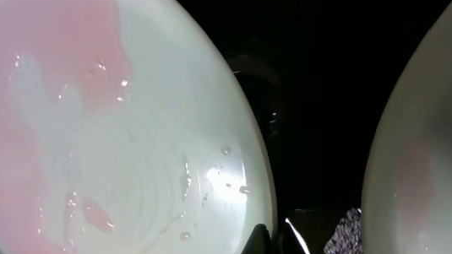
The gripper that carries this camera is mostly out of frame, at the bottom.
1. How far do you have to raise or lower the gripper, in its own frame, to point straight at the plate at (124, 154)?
up: 2.1 cm
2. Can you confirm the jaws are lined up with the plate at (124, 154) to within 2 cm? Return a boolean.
false
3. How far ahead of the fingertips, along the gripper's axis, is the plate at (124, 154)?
~2.8 cm
